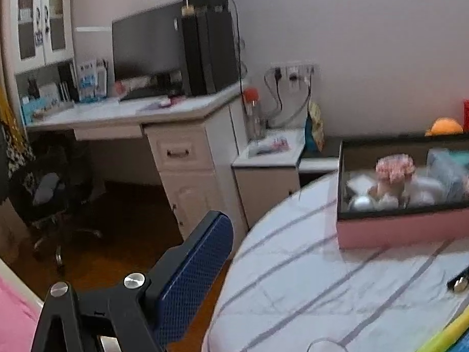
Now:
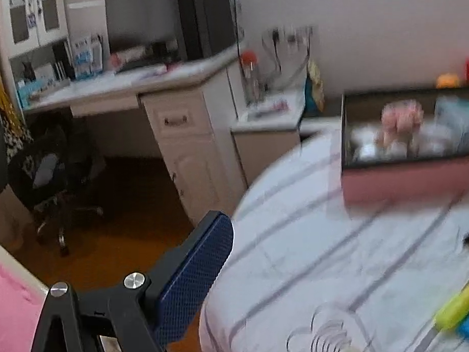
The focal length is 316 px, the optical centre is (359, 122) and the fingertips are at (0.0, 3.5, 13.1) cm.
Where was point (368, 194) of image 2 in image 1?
[362, 241]
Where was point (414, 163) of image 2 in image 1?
[405, 212]
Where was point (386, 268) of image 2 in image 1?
[375, 308]
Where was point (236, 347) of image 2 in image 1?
out of view
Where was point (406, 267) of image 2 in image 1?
[393, 308]
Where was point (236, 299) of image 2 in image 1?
[238, 332]
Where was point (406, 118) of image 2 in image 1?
[398, 170]
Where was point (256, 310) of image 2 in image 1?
[256, 342]
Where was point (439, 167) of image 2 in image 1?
[429, 215]
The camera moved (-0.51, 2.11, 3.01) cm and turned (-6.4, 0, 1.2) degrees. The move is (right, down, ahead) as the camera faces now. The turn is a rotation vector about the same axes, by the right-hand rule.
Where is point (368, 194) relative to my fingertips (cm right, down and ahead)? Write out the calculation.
In image 1: (362, 241)
Lens distortion: small
Corrected for the turn = (362, 241) rotated by (6.4, 0, -1.2) degrees = (364, 202)
Disparity in y = 202 - 194 = 8 px, too small to triangulate
Estimated depth ≈ 35.1 cm
Right of the camera ≈ 1.1 cm
Down from the camera ≈ 8.2 cm
From the fingertips = (right, down, depth) - fingertips = (1.1, 8.2, 35.1) - (0.0, 3.5, 13.1) = (1.1, 4.7, 22.0) cm
If I closed now, would that point be between the fingertips? no
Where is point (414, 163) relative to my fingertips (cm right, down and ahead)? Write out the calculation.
In image 1: (405, 212)
Lens distortion: too large to triangulate
Estimated depth ≈ 33.8 cm
Right of the camera ≈ 6.0 cm
Down from the camera ≈ 4.5 cm
From the fingertips = (right, down, depth) - fingertips = (6.0, 4.5, 33.8) - (0.0, 3.5, 13.1) = (6.0, 1.0, 20.7) cm
If I closed now, would that point be between the fingertips? no
